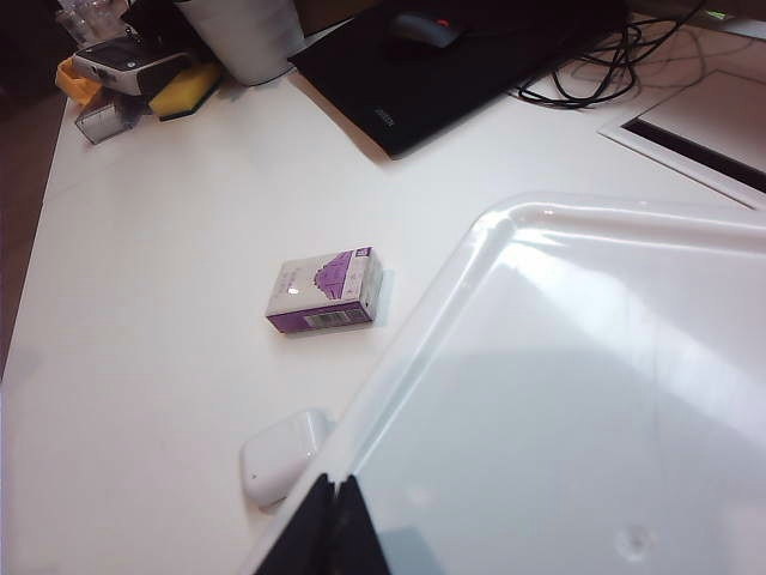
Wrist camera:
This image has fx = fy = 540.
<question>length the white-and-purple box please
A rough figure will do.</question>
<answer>0.08 m</answer>
